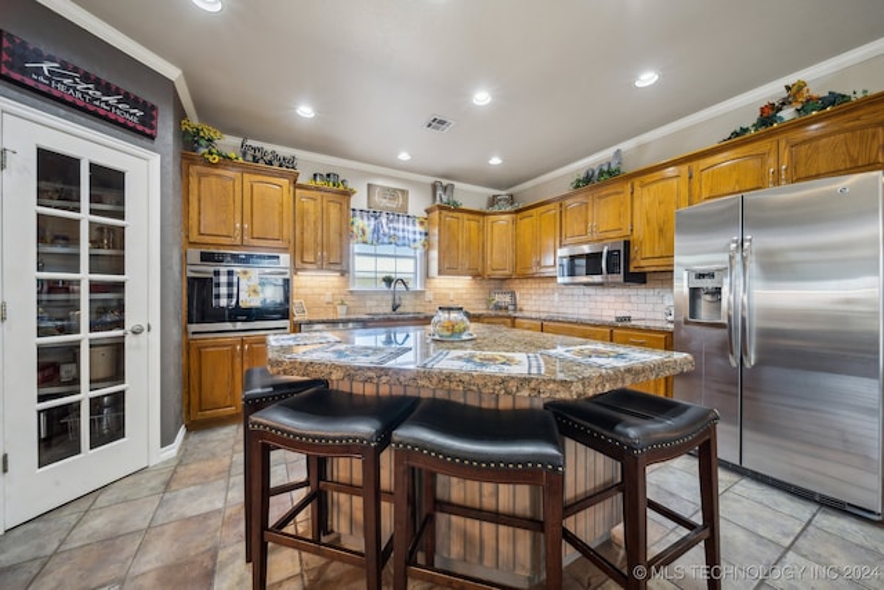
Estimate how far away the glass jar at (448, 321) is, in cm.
177.2
